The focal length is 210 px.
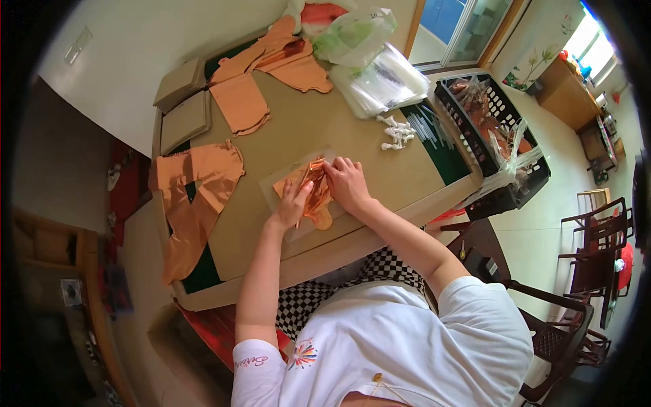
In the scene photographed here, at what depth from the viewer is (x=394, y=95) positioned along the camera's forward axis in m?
0.498

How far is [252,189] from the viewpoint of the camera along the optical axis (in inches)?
18.38

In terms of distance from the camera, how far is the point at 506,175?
15.88 inches

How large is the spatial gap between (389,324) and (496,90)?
0.846 m

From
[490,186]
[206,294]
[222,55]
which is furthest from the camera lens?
[222,55]

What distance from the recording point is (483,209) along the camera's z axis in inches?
22.78

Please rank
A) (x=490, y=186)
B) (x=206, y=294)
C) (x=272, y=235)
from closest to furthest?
(x=272, y=235)
(x=206, y=294)
(x=490, y=186)

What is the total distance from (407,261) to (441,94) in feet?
1.693

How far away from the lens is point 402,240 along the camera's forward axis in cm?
38.0

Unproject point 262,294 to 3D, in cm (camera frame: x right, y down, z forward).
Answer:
(-12.2, 16.4, 32.9)

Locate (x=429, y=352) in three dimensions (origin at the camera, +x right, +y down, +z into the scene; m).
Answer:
(0.120, 0.183, 0.183)

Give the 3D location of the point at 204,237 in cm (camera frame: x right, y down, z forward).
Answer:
(-31.5, 8.9, 44.5)

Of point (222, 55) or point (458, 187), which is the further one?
point (222, 55)

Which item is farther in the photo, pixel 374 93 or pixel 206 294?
pixel 374 93

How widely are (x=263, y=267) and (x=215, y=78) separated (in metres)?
0.671

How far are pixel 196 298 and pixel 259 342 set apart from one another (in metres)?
0.276

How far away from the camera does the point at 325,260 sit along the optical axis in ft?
1.478

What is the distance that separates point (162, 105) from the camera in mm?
512

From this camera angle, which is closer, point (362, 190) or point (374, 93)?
point (362, 190)

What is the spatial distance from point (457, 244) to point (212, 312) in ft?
3.156

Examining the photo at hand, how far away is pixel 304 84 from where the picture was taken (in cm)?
53.3

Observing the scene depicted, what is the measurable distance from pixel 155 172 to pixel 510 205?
1090mm

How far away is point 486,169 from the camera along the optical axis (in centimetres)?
52.1
